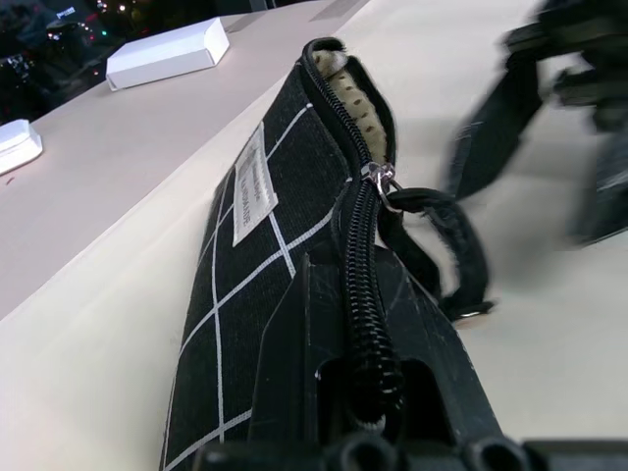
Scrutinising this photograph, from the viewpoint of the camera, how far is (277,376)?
6.3cm

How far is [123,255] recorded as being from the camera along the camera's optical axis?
0.848ft

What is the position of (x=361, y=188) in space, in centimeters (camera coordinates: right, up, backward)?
(1.3, 1.3, -10.1)

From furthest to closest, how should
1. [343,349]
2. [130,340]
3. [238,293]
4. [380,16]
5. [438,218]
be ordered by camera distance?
[380,16] → [130,340] → [238,293] → [438,218] → [343,349]

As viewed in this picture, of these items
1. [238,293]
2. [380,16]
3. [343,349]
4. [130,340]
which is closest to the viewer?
[343,349]

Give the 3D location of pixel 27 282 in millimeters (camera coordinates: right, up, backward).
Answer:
(-204, -32, -269)

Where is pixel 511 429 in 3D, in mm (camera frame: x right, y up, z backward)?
(67, -65, -128)

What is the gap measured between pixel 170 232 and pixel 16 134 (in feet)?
1.09

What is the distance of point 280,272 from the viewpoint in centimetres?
12.2

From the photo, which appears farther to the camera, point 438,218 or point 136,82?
point 136,82

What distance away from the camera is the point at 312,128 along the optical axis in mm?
136

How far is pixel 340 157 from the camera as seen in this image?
0.394ft

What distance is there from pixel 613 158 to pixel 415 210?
0.08 meters

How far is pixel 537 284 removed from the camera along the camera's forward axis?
0.16 m

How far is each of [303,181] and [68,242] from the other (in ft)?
0.82

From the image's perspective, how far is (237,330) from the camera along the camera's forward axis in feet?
0.42

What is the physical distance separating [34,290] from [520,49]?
31.7 centimetres

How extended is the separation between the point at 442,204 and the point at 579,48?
0.358 ft

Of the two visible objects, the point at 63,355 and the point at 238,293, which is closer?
the point at 238,293

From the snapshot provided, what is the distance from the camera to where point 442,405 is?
5.7 cm

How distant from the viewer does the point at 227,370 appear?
12.5cm

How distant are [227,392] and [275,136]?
0.326 ft
